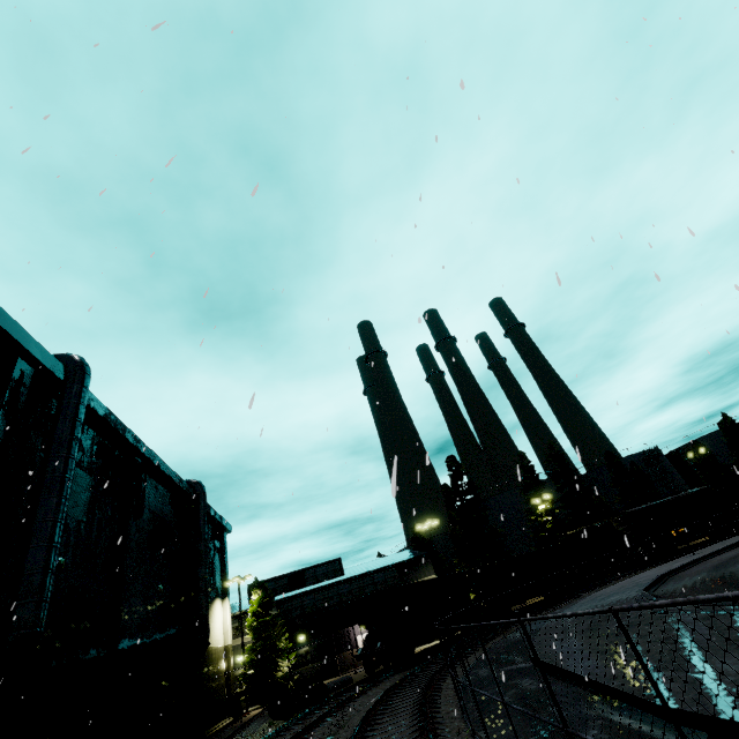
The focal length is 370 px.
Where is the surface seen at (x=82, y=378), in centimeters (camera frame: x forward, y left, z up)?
(1655, 1285, -39)

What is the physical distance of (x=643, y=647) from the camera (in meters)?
10.1

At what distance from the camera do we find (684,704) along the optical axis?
6152 mm

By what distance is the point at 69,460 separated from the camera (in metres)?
14.5

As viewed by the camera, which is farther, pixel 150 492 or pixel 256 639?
pixel 256 639

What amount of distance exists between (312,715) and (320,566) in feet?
87.9

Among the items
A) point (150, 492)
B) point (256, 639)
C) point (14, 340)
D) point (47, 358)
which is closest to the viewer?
point (14, 340)

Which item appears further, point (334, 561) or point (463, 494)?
point (463, 494)

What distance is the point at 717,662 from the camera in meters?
7.43

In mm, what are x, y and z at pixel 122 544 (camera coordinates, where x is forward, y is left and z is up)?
(19953, 13312, -9447)

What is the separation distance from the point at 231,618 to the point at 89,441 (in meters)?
28.2

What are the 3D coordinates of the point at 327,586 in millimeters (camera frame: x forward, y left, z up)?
(39500, 4505, -23145)

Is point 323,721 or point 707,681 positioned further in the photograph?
point 323,721

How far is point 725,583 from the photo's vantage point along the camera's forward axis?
1670 cm

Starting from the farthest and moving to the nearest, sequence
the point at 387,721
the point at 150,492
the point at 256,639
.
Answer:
the point at 256,639
the point at 150,492
the point at 387,721

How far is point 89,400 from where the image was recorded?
60.2 ft

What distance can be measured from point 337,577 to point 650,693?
4076 cm

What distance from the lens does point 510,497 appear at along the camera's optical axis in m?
53.7

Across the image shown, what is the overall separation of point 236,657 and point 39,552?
32.1 m

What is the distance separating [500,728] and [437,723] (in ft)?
6.81

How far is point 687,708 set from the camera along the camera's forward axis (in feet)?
19.7

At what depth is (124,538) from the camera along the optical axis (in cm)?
2016

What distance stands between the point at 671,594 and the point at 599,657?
12.4m
